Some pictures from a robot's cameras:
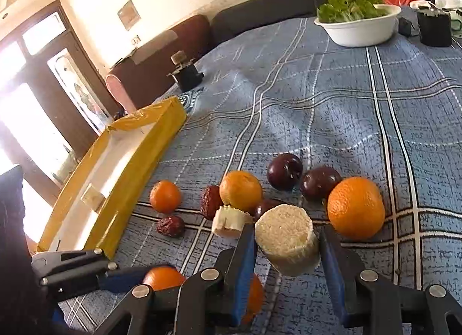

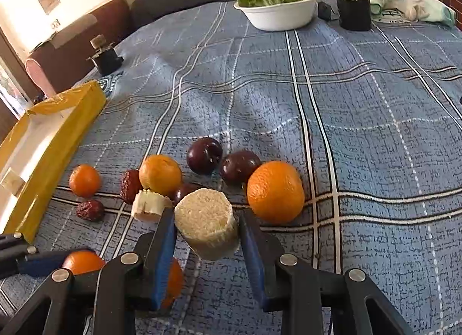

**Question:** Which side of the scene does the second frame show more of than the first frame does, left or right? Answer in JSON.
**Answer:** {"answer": "right"}

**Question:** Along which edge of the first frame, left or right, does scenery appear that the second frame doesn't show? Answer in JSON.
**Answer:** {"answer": "left"}

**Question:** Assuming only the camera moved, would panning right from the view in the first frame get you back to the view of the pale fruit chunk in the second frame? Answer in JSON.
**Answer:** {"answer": "yes"}

